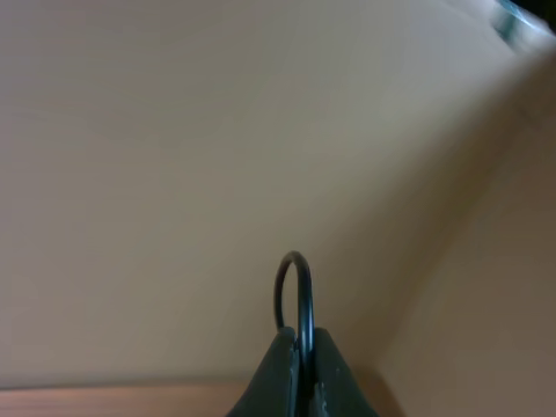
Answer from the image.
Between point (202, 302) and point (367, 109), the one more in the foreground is point (367, 109).
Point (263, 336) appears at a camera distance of 72.2cm.
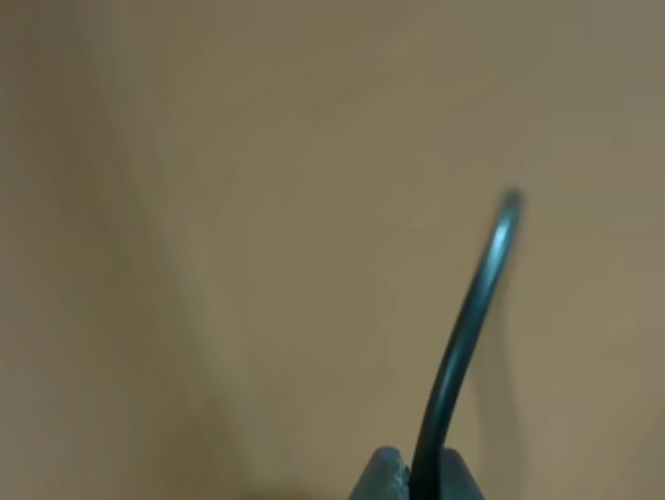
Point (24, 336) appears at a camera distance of 50.0cm.
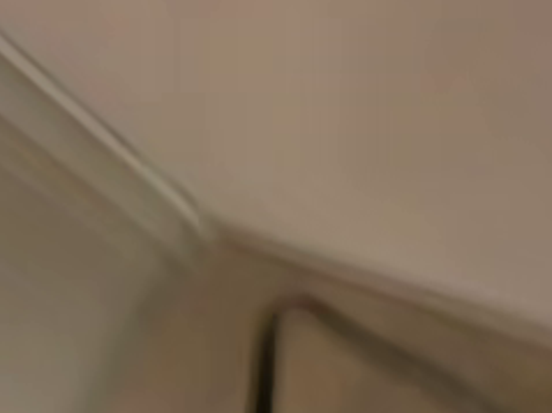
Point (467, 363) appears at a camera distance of 44.2cm.
